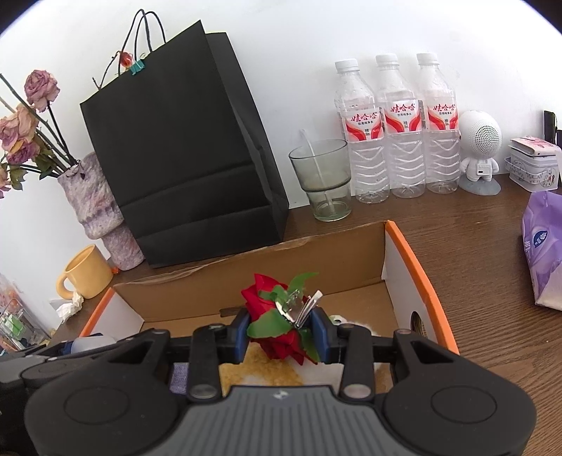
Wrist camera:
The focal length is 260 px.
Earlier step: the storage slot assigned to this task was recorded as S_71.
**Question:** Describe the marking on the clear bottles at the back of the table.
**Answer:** They have red labels with white lettering.

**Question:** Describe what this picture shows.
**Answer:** A black gripper holds a red flower-like item with green leaves over an open box on a dark wooden table, with bottles, a glass and other items behind it.

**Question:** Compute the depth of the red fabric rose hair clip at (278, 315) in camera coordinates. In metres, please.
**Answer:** 0.128 m

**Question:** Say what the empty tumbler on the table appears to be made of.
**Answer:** It appears to be made of clear glass or plastic.

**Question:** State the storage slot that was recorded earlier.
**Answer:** S_71

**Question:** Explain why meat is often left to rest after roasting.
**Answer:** Resting helps the meat keep its juices when it is sliced.

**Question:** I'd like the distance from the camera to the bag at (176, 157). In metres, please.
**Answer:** 0.320 m

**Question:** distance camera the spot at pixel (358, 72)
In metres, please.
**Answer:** 0.297 m

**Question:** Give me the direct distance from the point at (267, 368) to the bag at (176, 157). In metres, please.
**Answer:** 0.295 m

